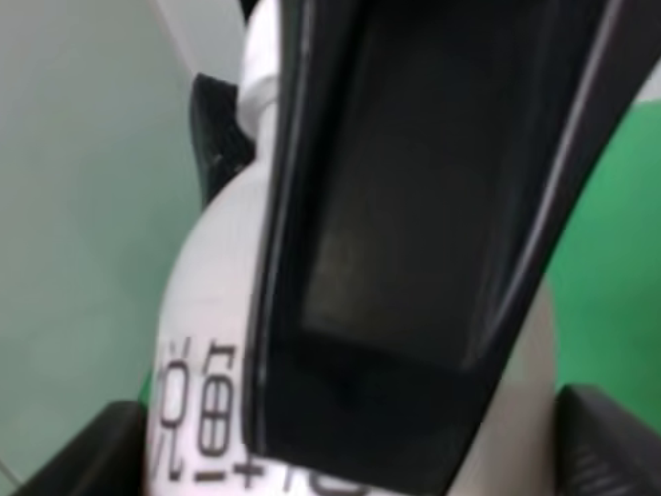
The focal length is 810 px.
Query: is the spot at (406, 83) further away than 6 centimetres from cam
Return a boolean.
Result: True
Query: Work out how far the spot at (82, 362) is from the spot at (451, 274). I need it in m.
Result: 0.526 metres.
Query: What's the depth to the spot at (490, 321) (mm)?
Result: 81 millimetres.
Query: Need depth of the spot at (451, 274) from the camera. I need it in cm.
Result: 8.0 centimetres.
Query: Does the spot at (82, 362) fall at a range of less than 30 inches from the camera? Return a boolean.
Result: True
